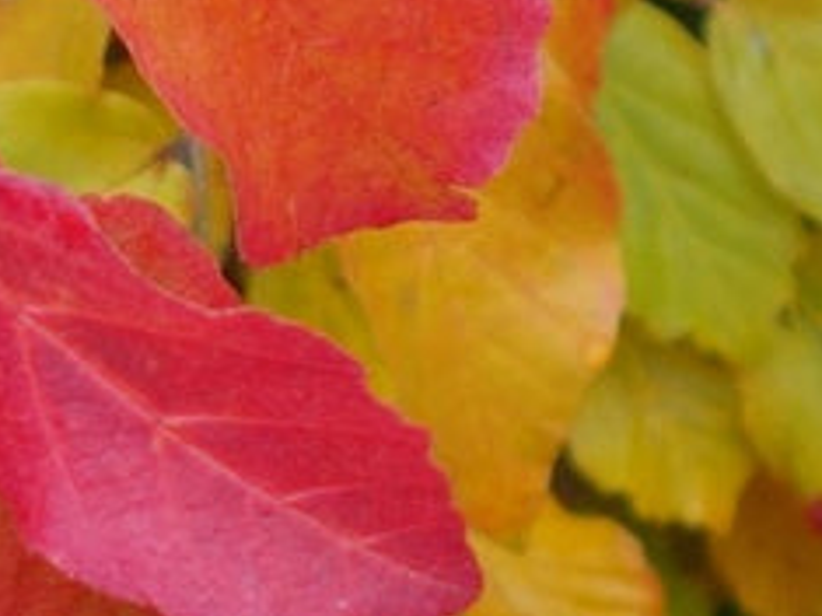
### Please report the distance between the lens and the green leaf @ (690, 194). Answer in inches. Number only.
28.7

